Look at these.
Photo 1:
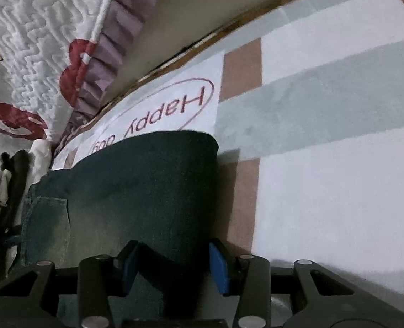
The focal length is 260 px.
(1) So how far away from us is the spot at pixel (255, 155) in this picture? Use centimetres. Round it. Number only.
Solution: 17
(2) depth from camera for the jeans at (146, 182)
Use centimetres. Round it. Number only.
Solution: 16
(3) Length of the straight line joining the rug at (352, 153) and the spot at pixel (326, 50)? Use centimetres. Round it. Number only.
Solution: 9
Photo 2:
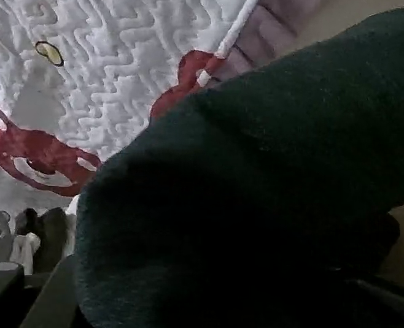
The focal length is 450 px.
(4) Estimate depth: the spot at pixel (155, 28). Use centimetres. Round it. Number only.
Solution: 47
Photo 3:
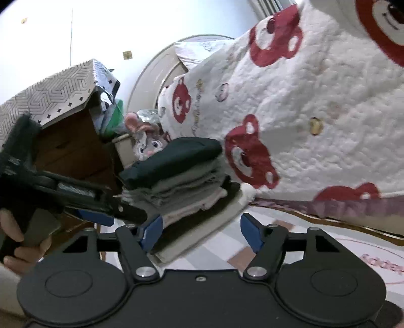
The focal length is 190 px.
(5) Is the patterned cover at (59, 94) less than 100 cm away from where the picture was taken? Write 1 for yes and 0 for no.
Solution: 1
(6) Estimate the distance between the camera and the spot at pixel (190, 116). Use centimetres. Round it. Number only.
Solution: 82
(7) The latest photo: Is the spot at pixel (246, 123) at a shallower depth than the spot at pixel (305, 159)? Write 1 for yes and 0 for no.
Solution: 0
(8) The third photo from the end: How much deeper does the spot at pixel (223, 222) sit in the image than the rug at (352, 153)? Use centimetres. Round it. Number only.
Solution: 3
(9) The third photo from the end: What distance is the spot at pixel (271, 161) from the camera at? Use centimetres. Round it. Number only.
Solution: 16
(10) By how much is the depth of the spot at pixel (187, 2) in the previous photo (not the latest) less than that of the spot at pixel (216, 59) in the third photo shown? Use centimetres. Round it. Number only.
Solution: 16
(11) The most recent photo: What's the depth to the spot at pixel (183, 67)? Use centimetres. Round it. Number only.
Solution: 131
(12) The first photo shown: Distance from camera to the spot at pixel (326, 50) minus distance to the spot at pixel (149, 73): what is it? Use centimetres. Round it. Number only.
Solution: -20
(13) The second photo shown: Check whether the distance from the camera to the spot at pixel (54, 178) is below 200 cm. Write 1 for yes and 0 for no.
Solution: 1
